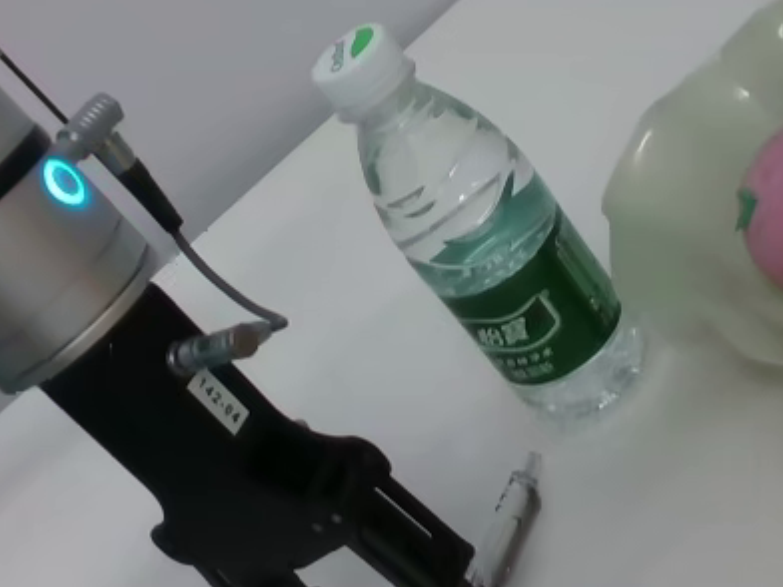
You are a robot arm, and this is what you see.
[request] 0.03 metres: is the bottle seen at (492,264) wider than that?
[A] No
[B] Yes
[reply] [B] Yes
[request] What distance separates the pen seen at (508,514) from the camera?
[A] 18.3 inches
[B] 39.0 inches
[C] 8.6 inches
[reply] [A] 18.3 inches
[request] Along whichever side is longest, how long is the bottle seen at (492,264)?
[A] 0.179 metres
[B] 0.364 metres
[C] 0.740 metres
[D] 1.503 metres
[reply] [A] 0.179 metres
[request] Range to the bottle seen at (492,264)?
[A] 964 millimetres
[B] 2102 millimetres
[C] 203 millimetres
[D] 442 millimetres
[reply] [D] 442 millimetres
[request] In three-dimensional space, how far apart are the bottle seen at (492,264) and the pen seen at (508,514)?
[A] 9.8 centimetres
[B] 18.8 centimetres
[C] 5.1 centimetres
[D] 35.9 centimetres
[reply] [A] 9.8 centimetres
